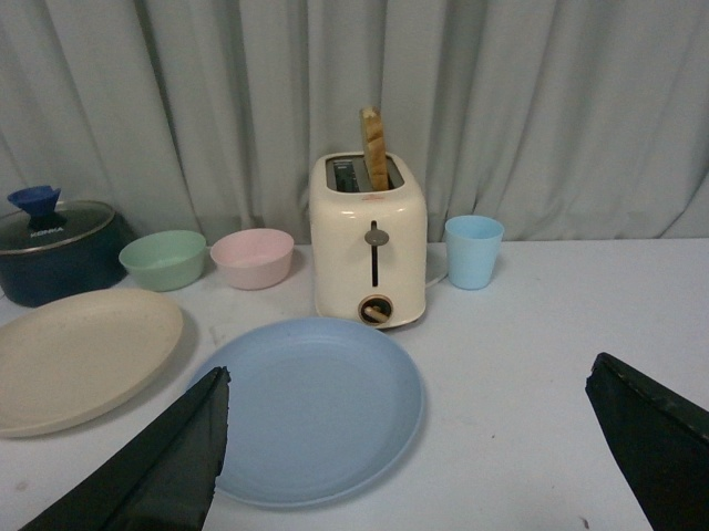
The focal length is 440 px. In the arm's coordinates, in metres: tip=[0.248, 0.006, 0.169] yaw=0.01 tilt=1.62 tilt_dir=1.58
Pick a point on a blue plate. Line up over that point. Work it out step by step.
Blue plate: pixel (311, 406)
Where the gripper would land: below the image
Offset right in the image ≈ -0.058 m
Offset up in the image ≈ 0.237 m
Image right, in the arm's axes = (cos(yaw), sin(yaw)) = (cos(0.01), sin(0.01)) = (1.000, 0.010)
Image up, in the arm's axes = (-sin(yaw), cos(yaw)) = (-0.010, 1.000)
Move = offset right × image right + offset up × image up = -0.058 × (1.000, 0.010) + 0.237 × (-0.010, 1.000) = (-0.060, 0.236) m
Target = tip + move = (0.248, 0.006) + (-0.060, 0.236) = (0.188, 0.242) m
Distance to move = √((-0.060)² + 0.236²) = 0.244 m
Lined up before the move (within 0.02 m)? 0.244 ≥ 0.02, so no
